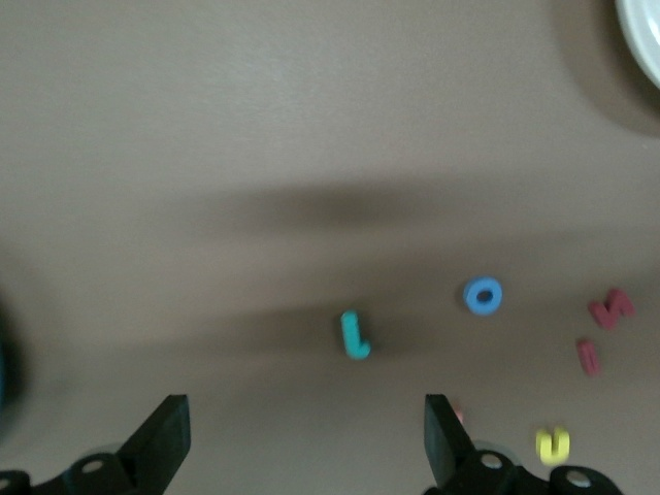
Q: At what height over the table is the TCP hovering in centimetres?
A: 10.8 centimeters
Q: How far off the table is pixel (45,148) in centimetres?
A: 0.0 centimeters
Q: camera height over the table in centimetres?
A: 25.1 centimeters
